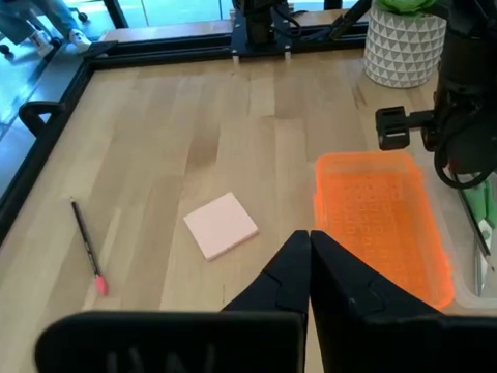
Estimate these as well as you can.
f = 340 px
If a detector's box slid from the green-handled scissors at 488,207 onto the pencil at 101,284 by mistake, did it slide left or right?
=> left
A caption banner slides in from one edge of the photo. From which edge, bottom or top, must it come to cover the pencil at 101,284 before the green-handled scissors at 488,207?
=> bottom
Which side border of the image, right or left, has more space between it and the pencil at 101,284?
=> right
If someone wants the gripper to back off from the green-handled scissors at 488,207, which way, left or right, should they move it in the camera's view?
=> left
